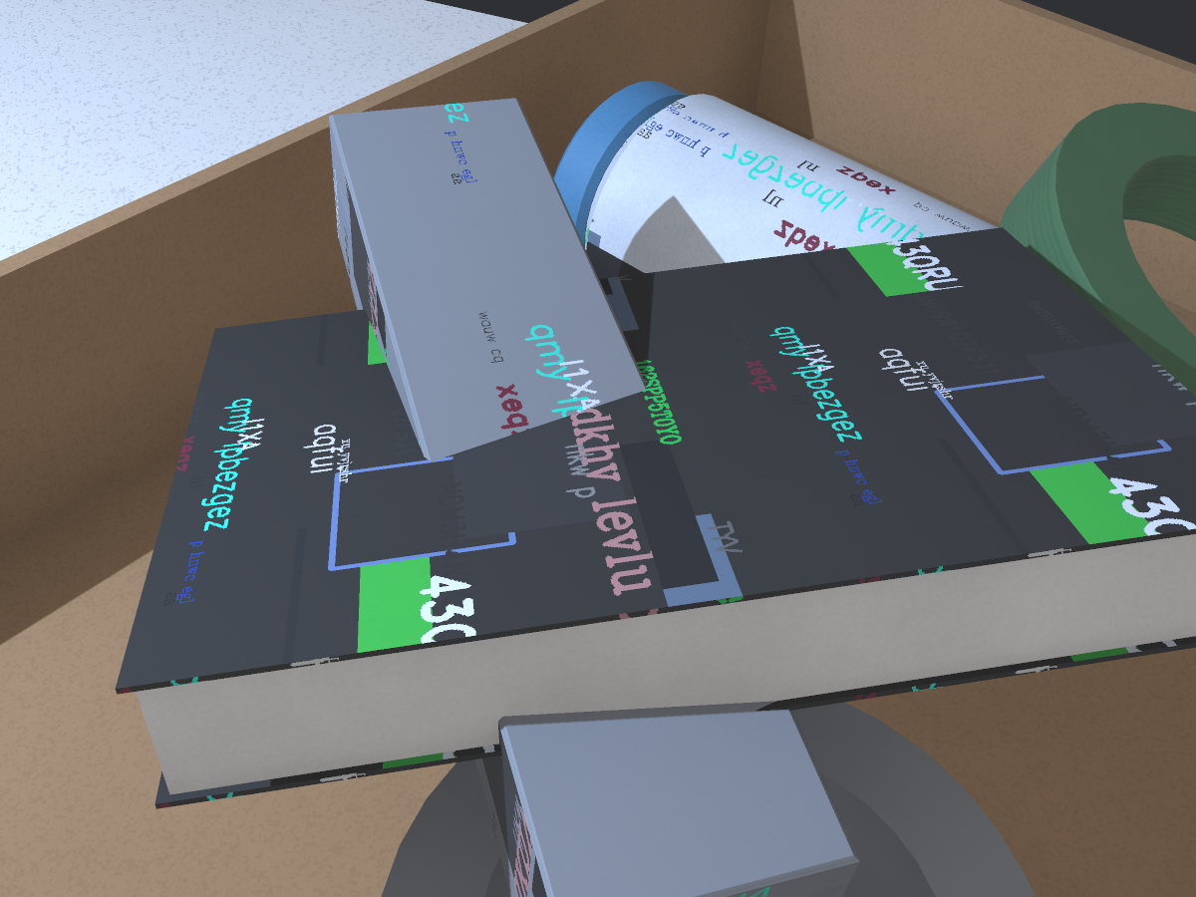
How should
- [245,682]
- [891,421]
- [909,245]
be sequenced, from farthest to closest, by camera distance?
1. [909,245]
2. [891,421]
3. [245,682]

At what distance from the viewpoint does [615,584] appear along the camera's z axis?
19.5 cm

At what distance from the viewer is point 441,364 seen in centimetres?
24.7

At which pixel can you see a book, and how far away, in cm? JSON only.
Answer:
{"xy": [666, 519], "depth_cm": 20.9}

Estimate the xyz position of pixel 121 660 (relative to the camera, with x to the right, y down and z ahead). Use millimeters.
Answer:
(-110, 49, 304)

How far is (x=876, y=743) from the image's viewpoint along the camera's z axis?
23.9 centimetres

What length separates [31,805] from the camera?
0.277 meters

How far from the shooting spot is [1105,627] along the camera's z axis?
20.5 centimetres

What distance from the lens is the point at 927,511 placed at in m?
0.205

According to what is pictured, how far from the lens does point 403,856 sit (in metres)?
0.219

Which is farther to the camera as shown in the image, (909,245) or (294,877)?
(909,245)

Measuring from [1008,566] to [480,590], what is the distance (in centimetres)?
7.8

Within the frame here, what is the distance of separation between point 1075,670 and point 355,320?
186 mm

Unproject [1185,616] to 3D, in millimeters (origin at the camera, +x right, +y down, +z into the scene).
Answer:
(92, 26, 206)

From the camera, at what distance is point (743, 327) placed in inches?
10.50

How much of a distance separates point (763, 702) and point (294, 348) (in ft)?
0.424

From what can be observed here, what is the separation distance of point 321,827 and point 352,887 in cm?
1.6

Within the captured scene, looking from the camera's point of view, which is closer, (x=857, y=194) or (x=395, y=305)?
(x=395, y=305)
